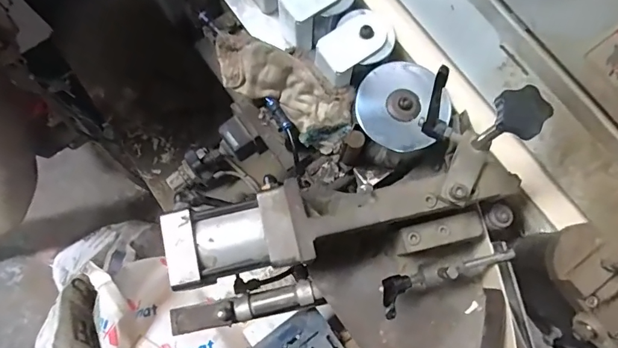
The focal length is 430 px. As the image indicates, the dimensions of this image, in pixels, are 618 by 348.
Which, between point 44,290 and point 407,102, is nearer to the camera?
point 407,102

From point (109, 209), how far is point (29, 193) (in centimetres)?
34.5

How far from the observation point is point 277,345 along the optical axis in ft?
1.681

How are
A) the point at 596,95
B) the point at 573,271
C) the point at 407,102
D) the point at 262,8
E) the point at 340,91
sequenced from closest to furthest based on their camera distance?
the point at 596,95 → the point at 573,271 → the point at 407,102 → the point at 340,91 → the point at 262,8

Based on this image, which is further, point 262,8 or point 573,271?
point 262,8

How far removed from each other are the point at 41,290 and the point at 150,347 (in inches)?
31.93

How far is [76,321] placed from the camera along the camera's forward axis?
1025mm

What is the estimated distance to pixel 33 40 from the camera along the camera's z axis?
85.7 cm

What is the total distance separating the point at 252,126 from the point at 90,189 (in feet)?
3.172

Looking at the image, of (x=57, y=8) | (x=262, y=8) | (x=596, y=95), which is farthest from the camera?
(x=57, y=8)

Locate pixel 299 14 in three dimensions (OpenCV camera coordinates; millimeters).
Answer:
(-10, -172, 459)

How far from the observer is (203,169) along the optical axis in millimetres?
621

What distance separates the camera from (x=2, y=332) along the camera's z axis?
4.116 ft

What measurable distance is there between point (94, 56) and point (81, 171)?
1.850 feet

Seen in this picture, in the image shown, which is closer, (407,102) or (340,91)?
(407,102)

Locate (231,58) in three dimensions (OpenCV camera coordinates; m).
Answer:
(-0.094, -0.140, 0.517)

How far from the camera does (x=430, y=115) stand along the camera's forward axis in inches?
14.74

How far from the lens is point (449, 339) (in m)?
0.447

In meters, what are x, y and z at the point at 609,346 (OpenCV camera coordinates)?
(0.242, 0.139, 0.344)

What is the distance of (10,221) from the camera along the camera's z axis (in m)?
1.069

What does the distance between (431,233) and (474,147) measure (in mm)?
93

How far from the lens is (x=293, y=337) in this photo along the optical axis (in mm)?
515

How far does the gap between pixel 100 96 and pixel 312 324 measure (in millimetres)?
632
